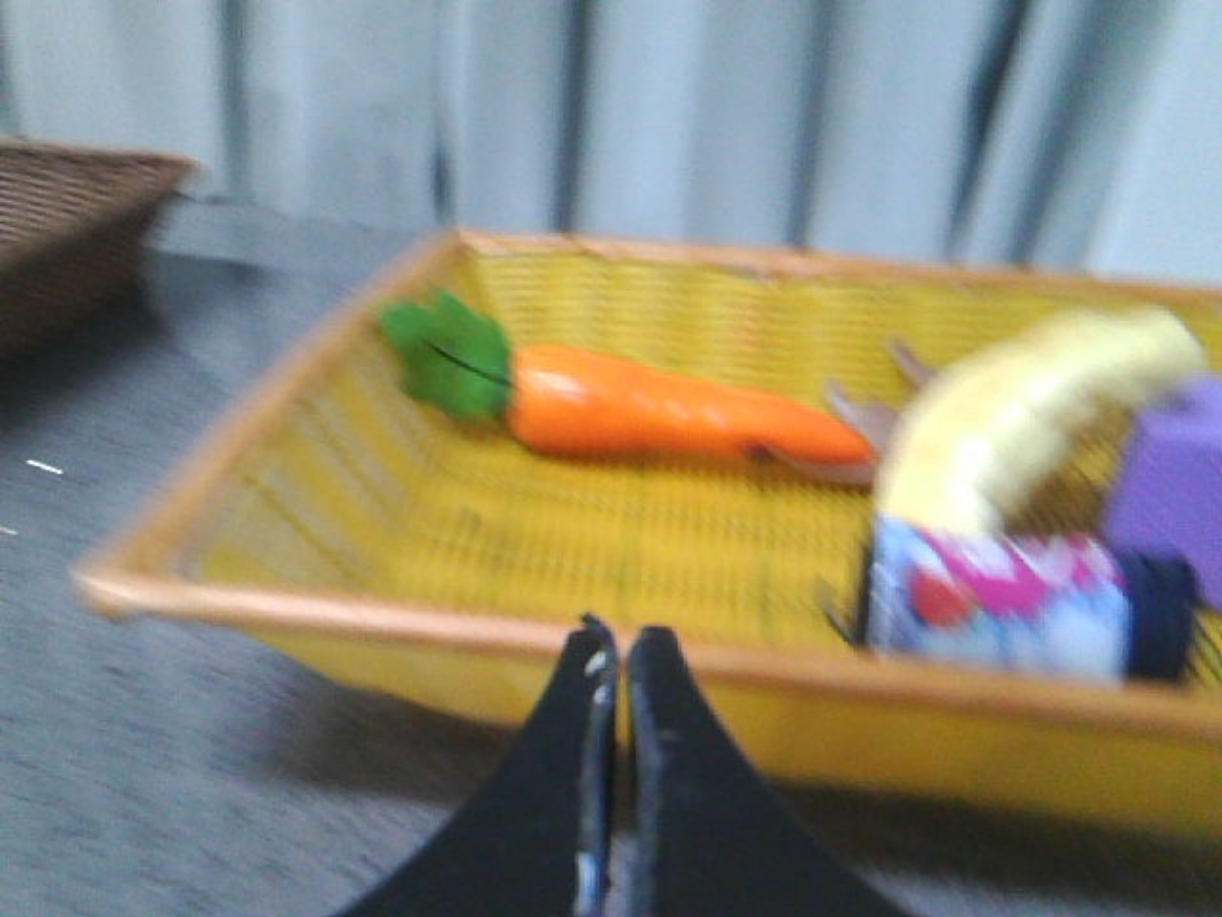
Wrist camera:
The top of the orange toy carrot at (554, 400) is 58 mm above the table.
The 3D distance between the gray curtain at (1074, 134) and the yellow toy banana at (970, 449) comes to 358 mm.
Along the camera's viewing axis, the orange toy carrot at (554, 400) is 358 mm out.
